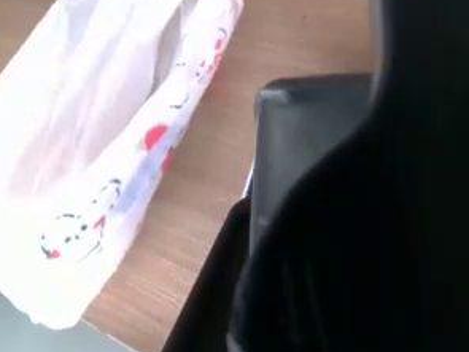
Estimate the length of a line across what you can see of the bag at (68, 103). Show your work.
Physical size: about 16.2 cm
Edge pixels: (3, 71), (170, 154)
Size in the image = sqrt((170 - 3)^2 + (154 - 71)^2) = 186 px
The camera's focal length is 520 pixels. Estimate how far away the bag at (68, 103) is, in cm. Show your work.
Depth = focal length * physical size / size in the image = 520 * 16.2 / 186 = 45.3 cm
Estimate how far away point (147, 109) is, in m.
0.424
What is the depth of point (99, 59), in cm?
48.9
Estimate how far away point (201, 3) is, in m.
0.452
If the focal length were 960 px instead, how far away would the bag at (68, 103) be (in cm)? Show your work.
Depth = focal length * physical size / size in the image = 960 * 16.2 / 186 = 83.6 cm
